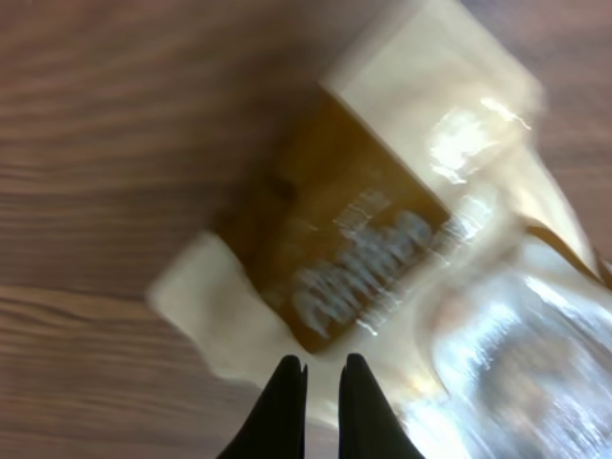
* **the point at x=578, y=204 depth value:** 0.151 m
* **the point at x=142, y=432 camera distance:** 0.198 m
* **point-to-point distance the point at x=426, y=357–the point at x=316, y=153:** 0.091 m
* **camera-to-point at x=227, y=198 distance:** 0.160 m
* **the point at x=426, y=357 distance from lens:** 0.163 m
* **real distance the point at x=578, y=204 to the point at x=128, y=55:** 0.173 m
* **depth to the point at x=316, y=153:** 0.143 m
